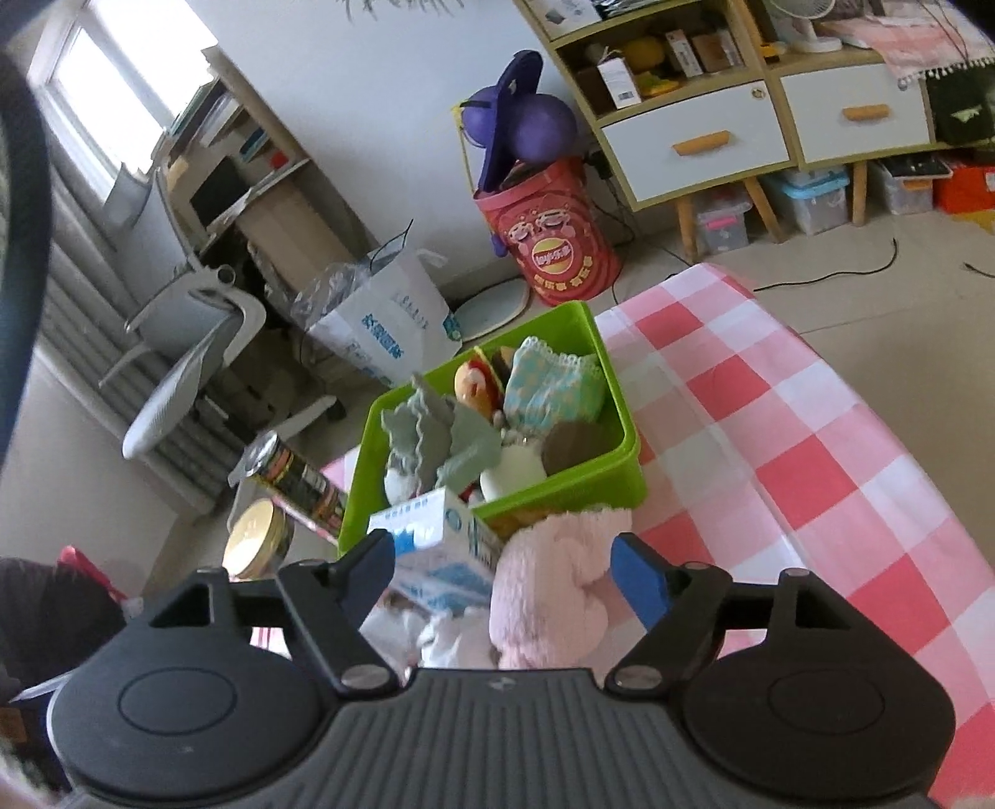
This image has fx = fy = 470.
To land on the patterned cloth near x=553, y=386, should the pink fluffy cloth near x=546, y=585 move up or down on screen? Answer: up
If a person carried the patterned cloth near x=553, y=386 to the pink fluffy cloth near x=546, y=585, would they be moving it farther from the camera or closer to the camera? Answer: closer
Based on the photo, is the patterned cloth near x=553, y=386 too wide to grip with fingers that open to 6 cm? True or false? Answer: true
